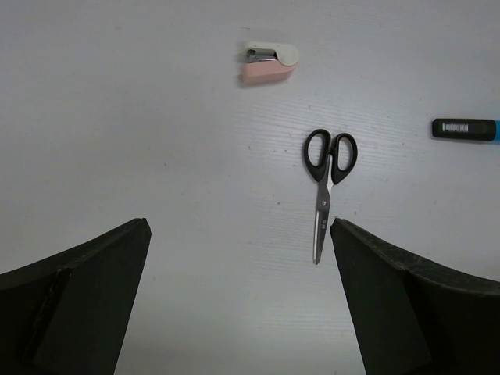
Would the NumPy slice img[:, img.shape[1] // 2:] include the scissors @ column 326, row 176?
yes

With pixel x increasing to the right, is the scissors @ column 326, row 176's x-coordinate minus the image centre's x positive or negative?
positive

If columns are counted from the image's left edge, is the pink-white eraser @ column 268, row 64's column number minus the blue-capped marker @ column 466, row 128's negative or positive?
negative

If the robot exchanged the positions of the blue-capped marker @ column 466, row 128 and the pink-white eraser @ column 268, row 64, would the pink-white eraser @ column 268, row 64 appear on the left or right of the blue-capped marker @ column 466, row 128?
right

